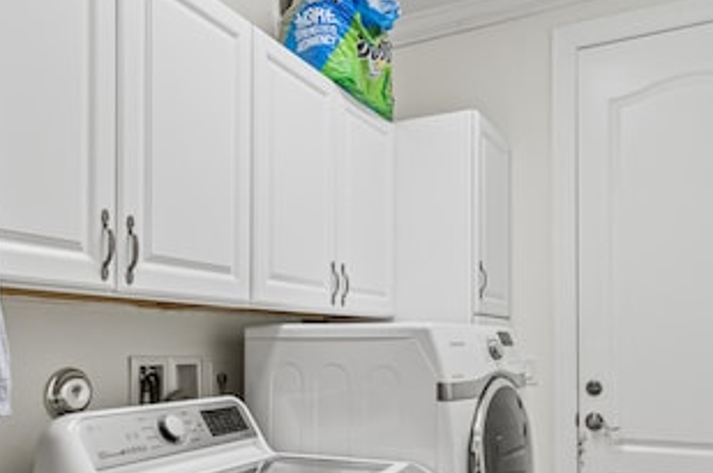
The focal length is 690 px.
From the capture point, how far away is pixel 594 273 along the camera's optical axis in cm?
272

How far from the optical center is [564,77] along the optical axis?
289 centimetres

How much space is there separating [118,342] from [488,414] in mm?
1047

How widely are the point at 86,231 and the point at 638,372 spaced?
2.06m

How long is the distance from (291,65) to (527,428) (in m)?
1.36

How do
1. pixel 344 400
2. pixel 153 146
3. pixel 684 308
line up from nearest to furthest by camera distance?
pixel 153 146, pixel 344 400, pixel 684 308

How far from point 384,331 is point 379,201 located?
0.76 m

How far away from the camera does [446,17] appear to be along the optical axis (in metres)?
3.14

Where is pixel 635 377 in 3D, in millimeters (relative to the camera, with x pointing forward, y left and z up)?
(2582, -1061, -540)

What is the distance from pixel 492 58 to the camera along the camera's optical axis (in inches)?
121

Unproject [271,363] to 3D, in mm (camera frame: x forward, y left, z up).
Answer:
(2056, 257, -387)

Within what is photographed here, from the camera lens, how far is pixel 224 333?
222 centimetres

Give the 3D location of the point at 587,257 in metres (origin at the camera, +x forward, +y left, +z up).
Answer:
(2.74, -0.91, -0.09)

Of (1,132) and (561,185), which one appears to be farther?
(561,185)

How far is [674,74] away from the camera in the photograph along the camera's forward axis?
8.85 ft

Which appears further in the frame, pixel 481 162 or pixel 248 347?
pixel 481 162

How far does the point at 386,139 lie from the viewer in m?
2.63

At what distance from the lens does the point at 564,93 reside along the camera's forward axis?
2878mm

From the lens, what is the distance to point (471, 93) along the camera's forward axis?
3.11 m

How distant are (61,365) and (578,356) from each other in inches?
74.9

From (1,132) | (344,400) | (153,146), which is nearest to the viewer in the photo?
(1,132)

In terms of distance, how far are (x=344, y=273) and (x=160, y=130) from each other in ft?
2.83

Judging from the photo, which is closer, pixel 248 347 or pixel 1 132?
pixel 1 132
